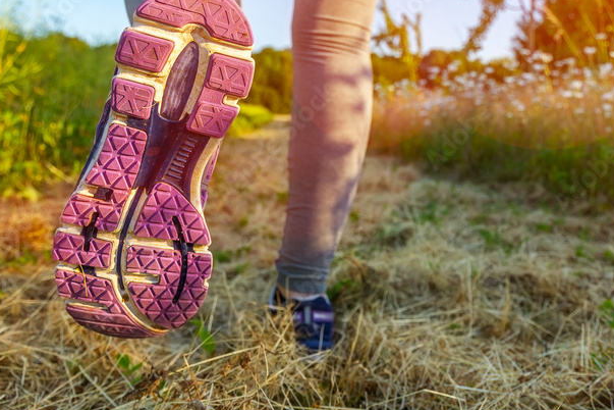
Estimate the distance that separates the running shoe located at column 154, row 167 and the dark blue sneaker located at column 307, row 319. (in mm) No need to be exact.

Around 309 millimeters.

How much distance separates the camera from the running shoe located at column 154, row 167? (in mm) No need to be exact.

Somewhere near 531 millimeters.

